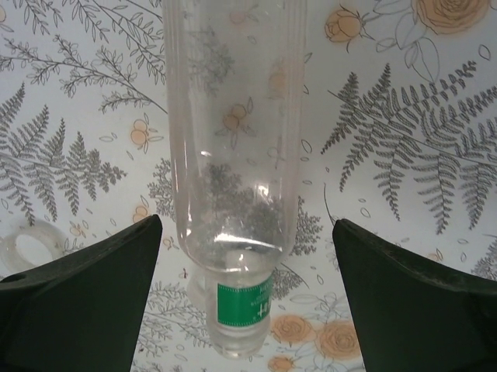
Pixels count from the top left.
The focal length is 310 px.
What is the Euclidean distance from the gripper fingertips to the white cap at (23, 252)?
0.197 m
